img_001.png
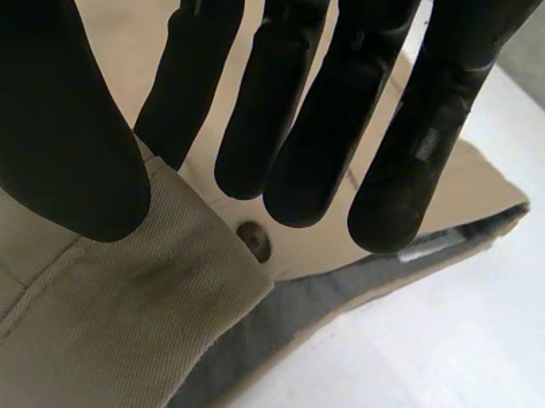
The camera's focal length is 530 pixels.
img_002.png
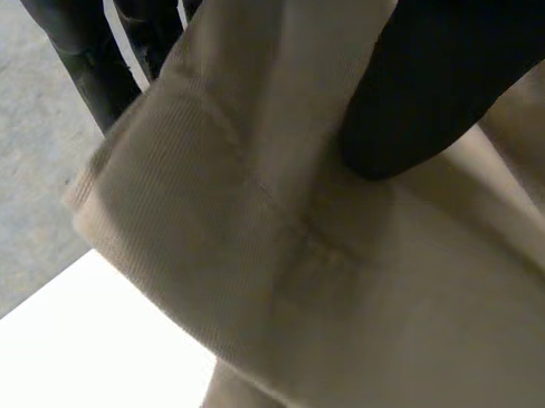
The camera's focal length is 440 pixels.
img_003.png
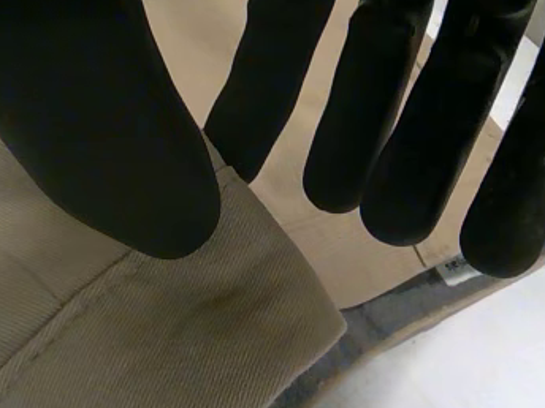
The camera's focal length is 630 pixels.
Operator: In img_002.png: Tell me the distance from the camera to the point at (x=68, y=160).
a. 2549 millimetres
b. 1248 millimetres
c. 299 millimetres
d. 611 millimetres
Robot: d. 611 millimetres
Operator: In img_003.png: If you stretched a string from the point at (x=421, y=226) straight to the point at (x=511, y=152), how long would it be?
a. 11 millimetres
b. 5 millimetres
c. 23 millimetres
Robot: c. 23 millimetres
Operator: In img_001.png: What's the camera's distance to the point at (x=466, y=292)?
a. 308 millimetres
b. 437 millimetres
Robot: a. 308 millimetres
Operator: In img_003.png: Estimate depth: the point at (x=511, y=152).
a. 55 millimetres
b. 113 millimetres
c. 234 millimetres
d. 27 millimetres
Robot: b. 113 millimetres
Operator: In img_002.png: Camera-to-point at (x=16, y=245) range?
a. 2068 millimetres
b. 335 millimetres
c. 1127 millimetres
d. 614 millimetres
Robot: d. 614 millimetres
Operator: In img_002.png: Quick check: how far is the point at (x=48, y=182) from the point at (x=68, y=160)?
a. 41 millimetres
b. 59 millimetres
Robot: a. 41 millimetres
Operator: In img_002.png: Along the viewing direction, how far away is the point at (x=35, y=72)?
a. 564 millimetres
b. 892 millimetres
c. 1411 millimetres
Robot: a. 564 millimetres
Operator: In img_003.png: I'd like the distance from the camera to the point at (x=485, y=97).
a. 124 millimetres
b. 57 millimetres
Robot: a. 124 millimetres
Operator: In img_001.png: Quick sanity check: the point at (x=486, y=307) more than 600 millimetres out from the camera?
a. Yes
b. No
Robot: b. No
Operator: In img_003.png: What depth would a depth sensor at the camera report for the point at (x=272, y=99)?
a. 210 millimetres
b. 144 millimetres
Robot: b. 144 millimetres
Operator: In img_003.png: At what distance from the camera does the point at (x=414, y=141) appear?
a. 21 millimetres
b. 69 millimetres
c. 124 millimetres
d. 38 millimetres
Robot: c. 124 millimetres
